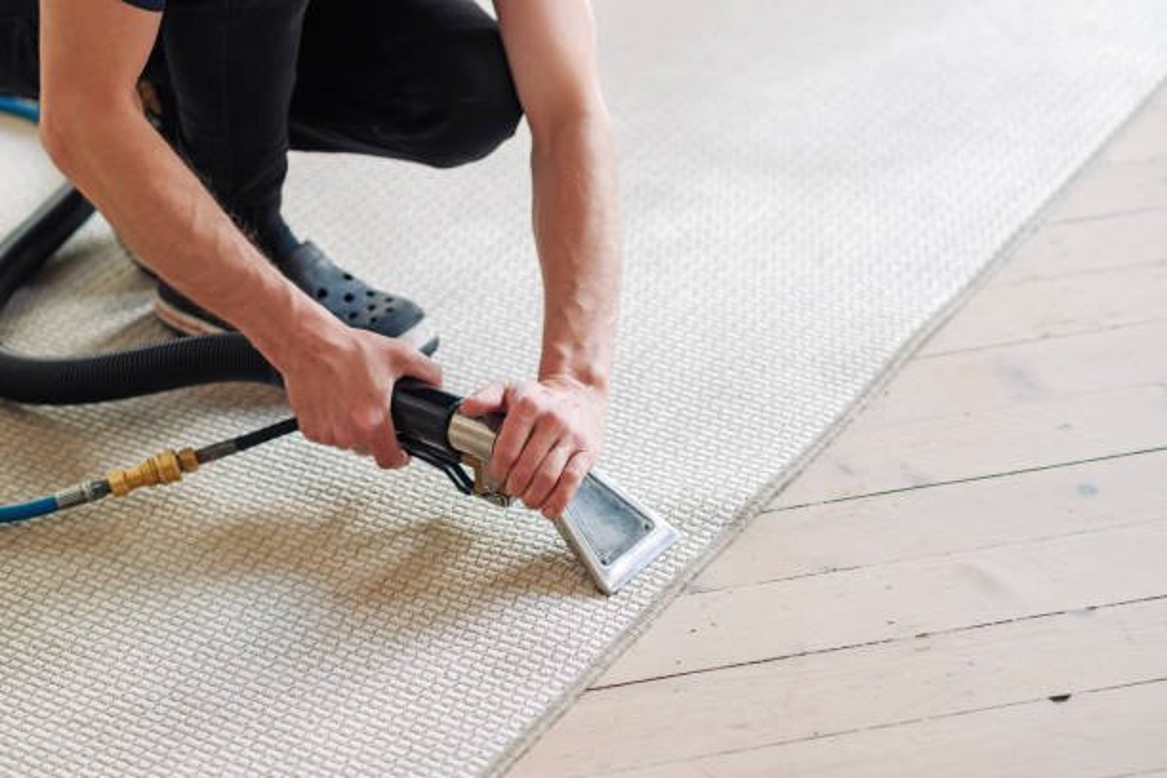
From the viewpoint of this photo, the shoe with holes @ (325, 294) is seven feet away.
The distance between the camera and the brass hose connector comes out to six feet.
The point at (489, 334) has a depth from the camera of seven feet.
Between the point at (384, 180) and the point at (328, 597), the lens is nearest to the point at (328, 597).
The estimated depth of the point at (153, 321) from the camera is seven feet.
